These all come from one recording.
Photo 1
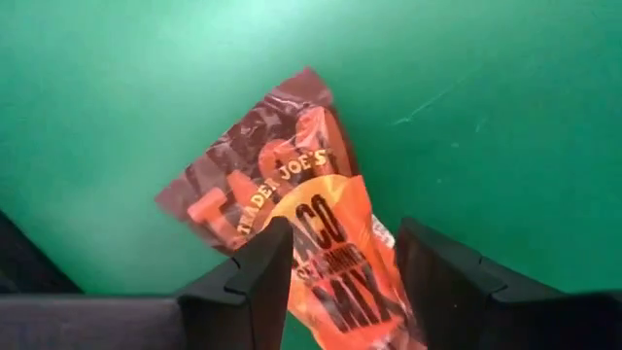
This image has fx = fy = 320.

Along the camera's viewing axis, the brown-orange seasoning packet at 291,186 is 119 millimeters out.
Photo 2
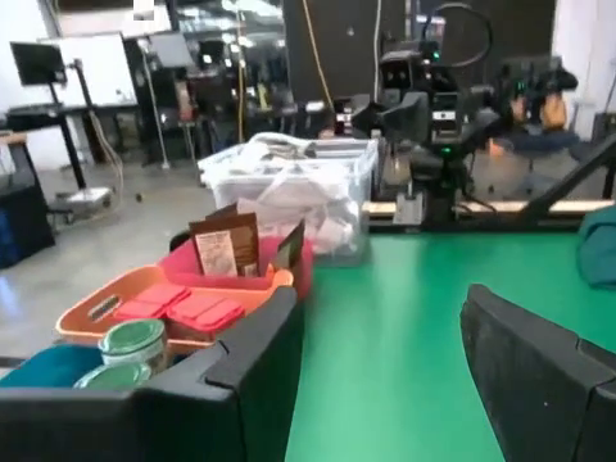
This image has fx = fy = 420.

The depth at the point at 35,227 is 3884 millimeters.
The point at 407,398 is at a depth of 382 millimeters.
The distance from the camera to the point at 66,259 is 3645 millimeters.
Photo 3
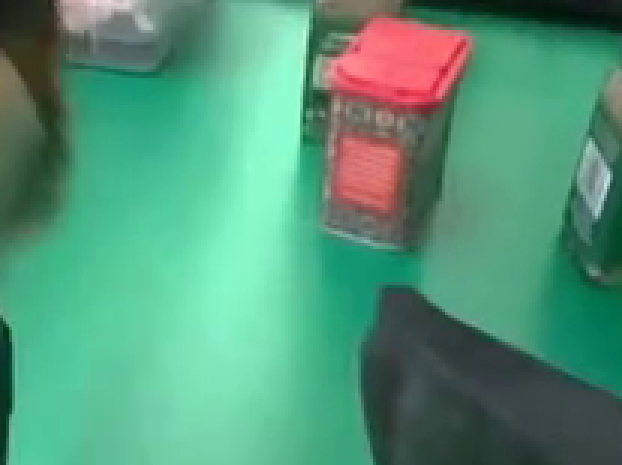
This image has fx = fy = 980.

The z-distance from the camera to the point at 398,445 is 100 millimeters.
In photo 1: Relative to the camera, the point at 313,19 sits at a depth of 117 millimeters.
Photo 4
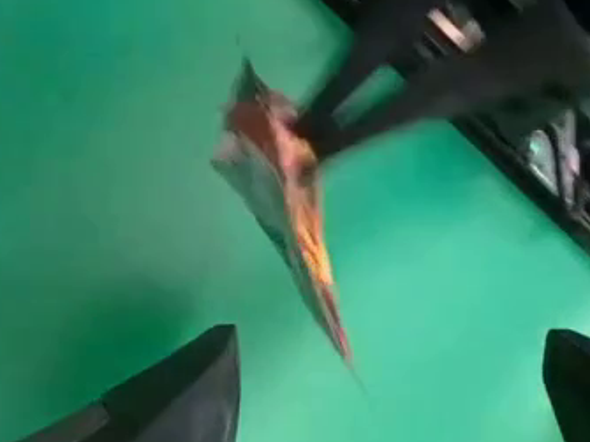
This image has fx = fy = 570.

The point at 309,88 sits 372 millimeters from the camera.
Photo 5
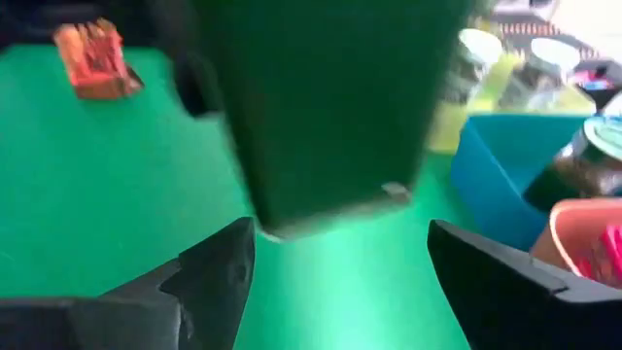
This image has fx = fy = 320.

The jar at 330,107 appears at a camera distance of 59 millimeters.
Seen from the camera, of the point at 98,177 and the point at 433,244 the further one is the point at 98,177.
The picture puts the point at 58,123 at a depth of 337 millimeters.
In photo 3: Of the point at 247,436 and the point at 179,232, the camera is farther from the point at 179,232.
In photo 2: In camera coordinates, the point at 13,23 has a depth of 4925 millimeters.
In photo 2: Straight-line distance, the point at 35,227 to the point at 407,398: 4309 millimeters.
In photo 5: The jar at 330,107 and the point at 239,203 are 241 millimeters apart.
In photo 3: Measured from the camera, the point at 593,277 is 473 millimeters away.
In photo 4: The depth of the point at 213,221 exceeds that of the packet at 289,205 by 135 millimeters.
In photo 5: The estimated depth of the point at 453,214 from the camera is 301 millimeters.
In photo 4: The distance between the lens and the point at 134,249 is 239 millimeters.
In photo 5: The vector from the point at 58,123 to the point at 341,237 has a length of 327 millimeters.
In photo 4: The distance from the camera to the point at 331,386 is 254 millimeters.
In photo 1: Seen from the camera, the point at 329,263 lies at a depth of 118 millimeters.
